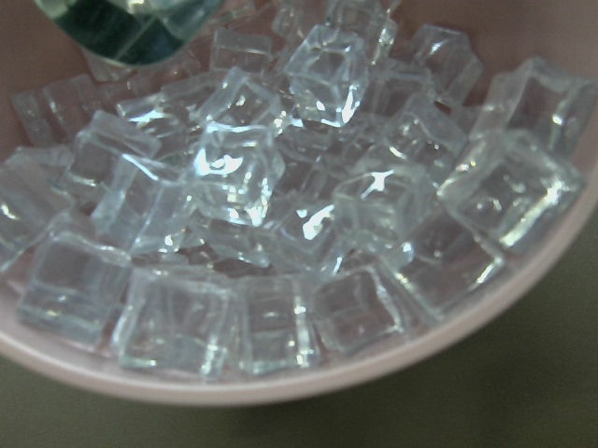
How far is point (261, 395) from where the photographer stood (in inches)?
3.19

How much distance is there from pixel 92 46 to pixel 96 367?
4.11 inches

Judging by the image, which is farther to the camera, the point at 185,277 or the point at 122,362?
the point at 185,277

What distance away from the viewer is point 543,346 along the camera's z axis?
0.557 ft

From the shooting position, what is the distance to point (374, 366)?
8.4 centimetres

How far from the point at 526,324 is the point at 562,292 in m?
0.02

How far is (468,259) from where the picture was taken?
0.12 m

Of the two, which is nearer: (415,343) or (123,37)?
(415,343)

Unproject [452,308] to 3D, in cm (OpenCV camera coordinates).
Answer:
(3.8, 2.0, 10.8)

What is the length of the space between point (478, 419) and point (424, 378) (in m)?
0.02

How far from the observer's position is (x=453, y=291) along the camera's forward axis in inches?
4.42

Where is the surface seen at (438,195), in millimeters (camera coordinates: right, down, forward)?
(46, -10, 143)

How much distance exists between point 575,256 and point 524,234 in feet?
0.32

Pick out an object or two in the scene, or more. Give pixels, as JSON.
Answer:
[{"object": "ice", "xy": [280, 205]}]

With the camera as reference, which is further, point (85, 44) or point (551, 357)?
point (551, 357)

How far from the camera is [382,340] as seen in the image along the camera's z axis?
0.11 meters

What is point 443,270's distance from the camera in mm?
119

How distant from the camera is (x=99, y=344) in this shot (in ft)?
0.33
